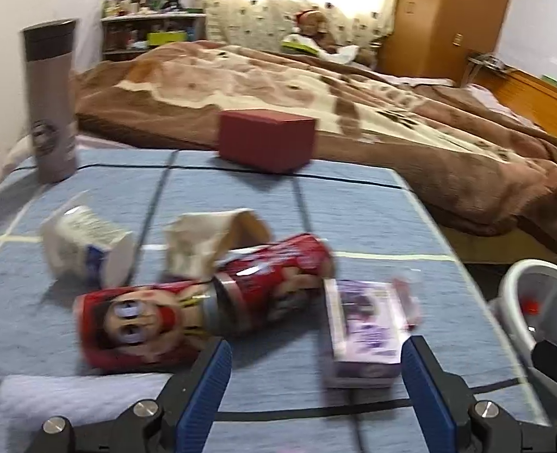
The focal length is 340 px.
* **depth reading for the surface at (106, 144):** 1.7 ft
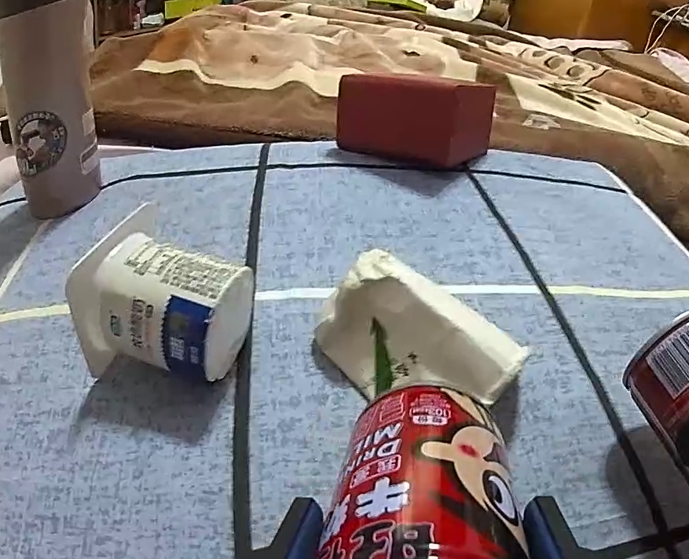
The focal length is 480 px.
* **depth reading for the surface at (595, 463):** 0.5 ft
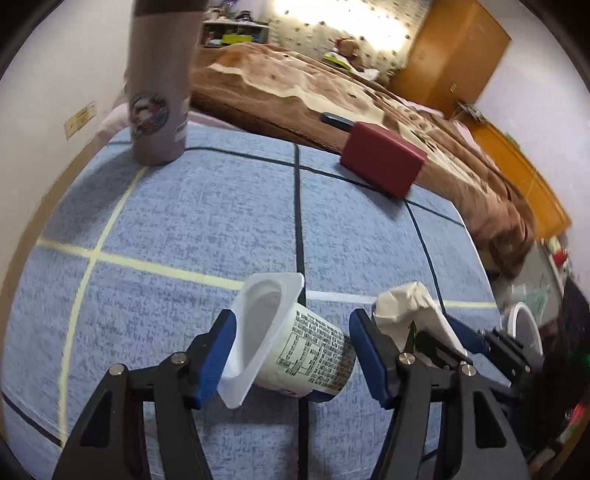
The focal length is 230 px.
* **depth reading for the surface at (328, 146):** 1.3 ft
